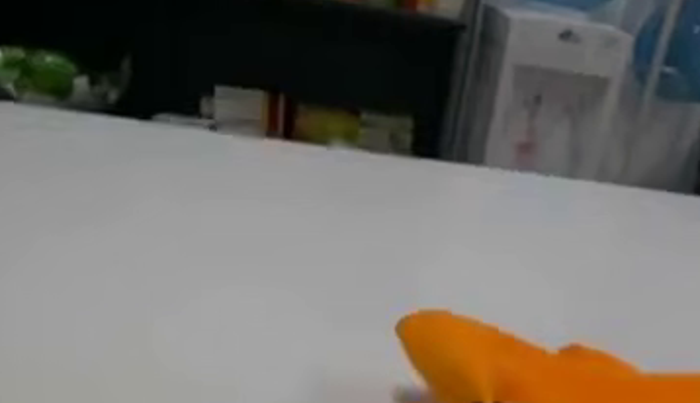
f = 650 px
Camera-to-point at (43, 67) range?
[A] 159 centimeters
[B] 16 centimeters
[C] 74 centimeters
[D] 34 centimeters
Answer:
[A] 159 centimeters
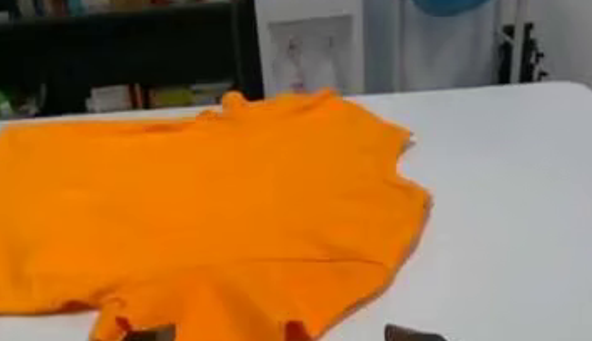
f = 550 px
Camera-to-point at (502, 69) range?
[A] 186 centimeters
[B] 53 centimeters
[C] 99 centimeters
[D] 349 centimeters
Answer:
[A] 186 centimeters
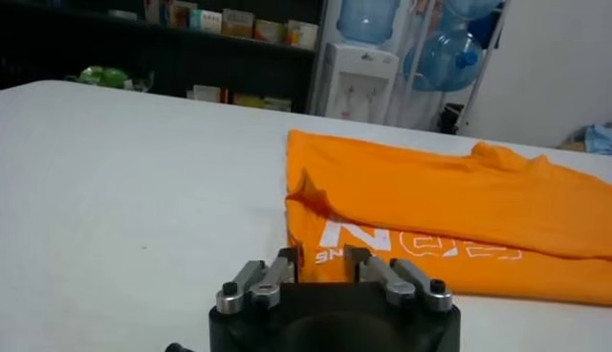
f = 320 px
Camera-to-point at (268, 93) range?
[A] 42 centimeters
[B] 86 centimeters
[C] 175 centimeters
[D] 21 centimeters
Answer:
[C] 175 centimeters
